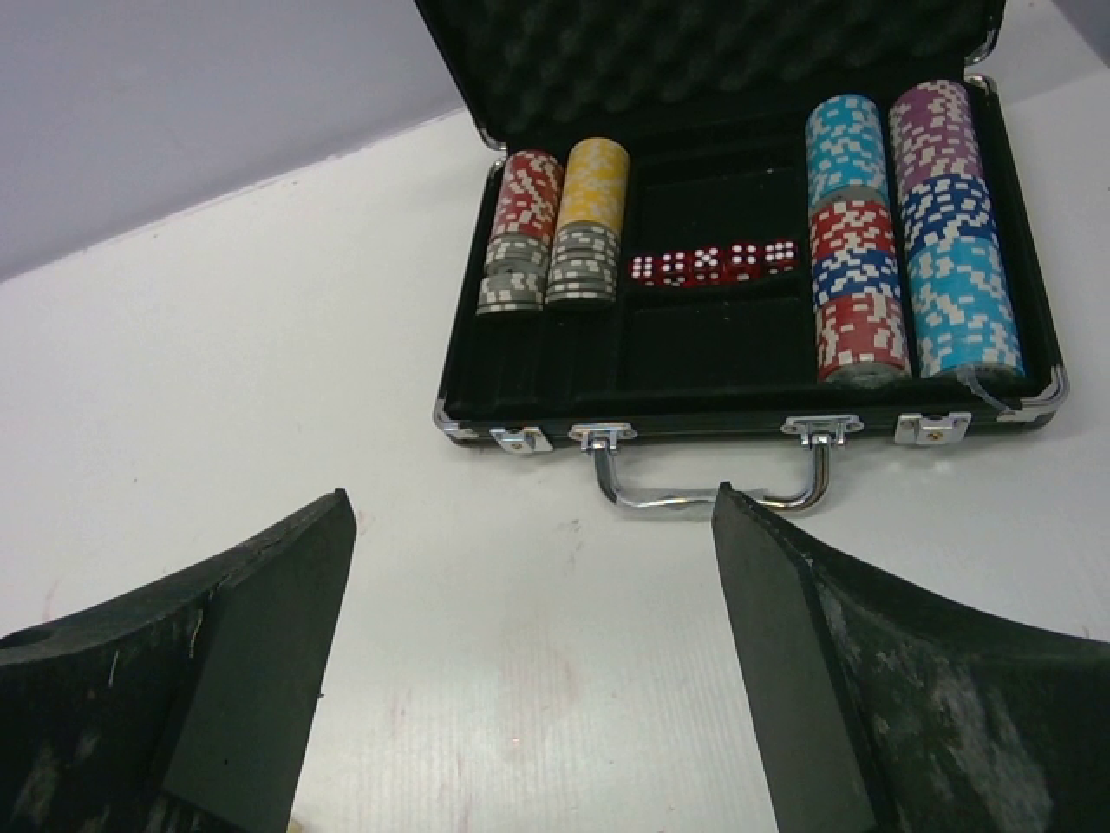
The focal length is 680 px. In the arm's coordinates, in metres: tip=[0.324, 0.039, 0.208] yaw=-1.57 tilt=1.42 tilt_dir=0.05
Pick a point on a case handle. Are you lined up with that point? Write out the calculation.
Case handle: pixel (819, 432)
Going straight down, the gripper lands at: (683, 673)
Error right in the picture ≈ 0.076 m
Error up in the picture ≈ 0.093 m
Picture right, in the arm's axes = (cos(yaw), sin(yaw)) = (cos(-1.57), sin(-1.57)) = (0.001, -1.000)
Picture up, in the arm's axes = (-sin(yaw), cos(yaw)) = (1.000, 0.001)
Move = error right × picture right + error up × picture up = 0.076 × (0.001, -1.000) + 0.093 × (1.000, 0.001) = (0.093, -0.076) m
Goal = tip + move = (0.324, 0.039) + (0.093, -0.076) = (0.417, -0.037) m
Distance to move = √(0.093² + (-0.076)²) = 0.120 m
Lined up (within 0.02 m)? 0.120 ≥ 0.02, so no
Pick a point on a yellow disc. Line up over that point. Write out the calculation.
Yellow disc: pixel (595, 186)
Going straight down, the gripper lands at: (683, 673)
Error right in the picture ≈ -0.017 m
Error up in the picture ≈ 0.268 m
Picture right, in the arm's axes = (cos(yaw), sin(yaw)) = (cos(-1.57), sin(-1.57)) = (0.001, -1.000)
Picture up, in the arm's axes = (-sin(yaw), cos(yaw)) = (1.000, 0.001)
Move = error right × picture right + error up × picture up = -0.017 × (0.001, -1.000) + 0.268 × (1.000, 0.001) = (0.268, 0.017) m
Goal = tip + move = (0.324, 0.039) + (0.268, 0.017) = (0.592, 0.056) m
Distance to move = √(0.268² + 0.017²) = 0.269 m
Lined up before moving (within 0.02 m)? 0.269 ≥ 0.02, so no
